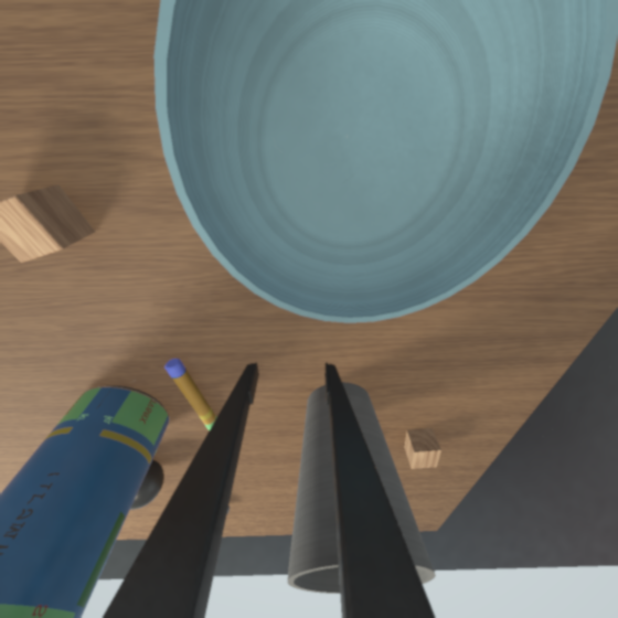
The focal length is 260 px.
distance from fingertips to the block @ (422, 448)?
Around 0.16 m.
Is the closest approach of the TCP's axis to the pen within 0.04 m? Yes or no?
No.
Is the cup to the gripper's left or to its right?
Right.
Which is closer to the gripper's fingertips, the can or the bowl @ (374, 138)?
The bowl.
